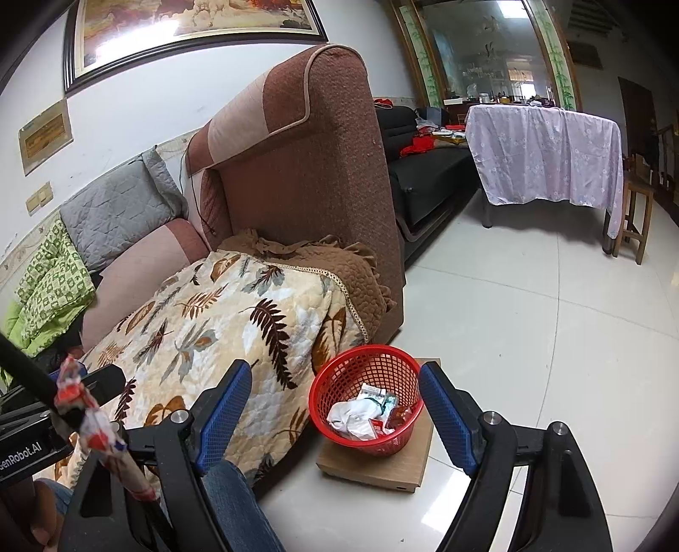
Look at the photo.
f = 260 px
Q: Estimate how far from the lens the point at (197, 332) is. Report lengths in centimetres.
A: 51.7
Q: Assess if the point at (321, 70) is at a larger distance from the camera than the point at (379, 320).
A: No.
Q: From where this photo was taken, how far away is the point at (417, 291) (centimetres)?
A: 110.6
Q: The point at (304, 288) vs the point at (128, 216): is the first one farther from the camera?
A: No.
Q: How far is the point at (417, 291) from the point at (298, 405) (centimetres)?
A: 78.5
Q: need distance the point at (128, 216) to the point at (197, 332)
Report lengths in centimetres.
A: 78.4
